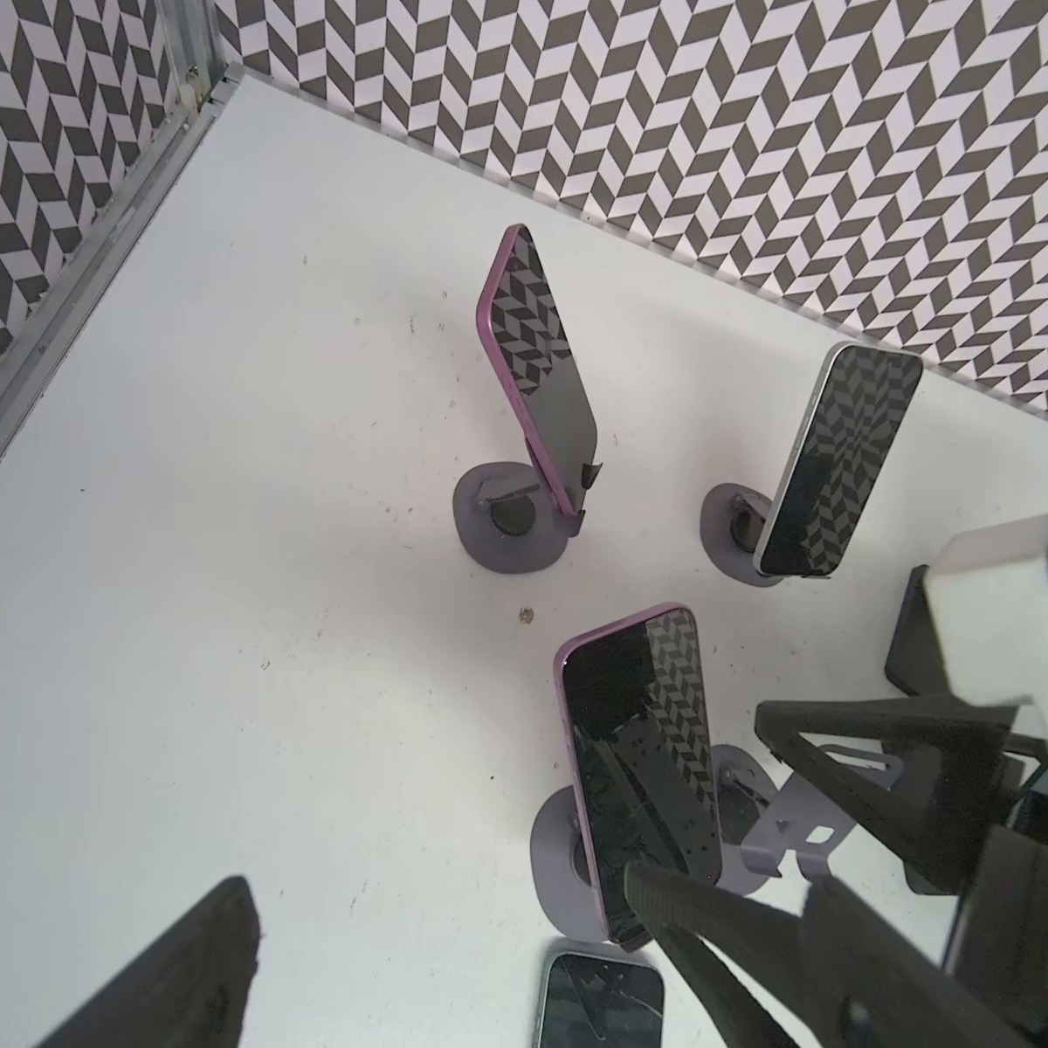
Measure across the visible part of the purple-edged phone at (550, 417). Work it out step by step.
Real size ~ 15.1 cm
Endpoints: (496, 257), (581, 509)
Apparent size = sqrt((581 - 496)**2 + (509 - 257)**2) = 266 px
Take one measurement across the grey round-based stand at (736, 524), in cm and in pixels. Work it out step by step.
Real size ~ 7.9 cm
Endpoints: (731, 483), (745, 583)
Apparent size = sqrt((745 - 731)**2 + (583 - 483)**2) = 101 px
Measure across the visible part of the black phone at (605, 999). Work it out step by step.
Real size ~ 7.2 cm
Endpoints: (541, 999), (663, 999)
Apparent size = 663 - 541 = 122 px
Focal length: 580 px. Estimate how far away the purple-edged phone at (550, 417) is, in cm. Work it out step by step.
Distance = focal length * real size / apparent size = 580 * 15.1 / 266 = 32.9 cm
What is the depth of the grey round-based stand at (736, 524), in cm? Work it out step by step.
Distance = focal length * real size / apparent size = 580 * 7.9 / 101 = 45.4 cm
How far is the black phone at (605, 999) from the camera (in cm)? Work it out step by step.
Distance = focal length * real size / apparent size = 580 * 7.2 / 122 = 34.2 cm
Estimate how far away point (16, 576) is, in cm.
33.7
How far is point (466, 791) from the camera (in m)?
0.352
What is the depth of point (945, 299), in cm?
57.5
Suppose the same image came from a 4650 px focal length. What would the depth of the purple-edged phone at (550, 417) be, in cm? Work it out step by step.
Distance = focal length * real size / apparent size = 4650 * 15.1 / 266 = 264.0 cm
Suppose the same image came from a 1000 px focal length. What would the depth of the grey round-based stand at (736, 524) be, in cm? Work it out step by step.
Distance = focal length * real size / apparent size = 1000 * 7.9 / 101 = 78.2 cm
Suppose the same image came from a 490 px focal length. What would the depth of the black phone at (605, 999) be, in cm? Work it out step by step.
Distance = focal length * real size / apparent size = 490 * 7.2 / 122 = 28.9 cm
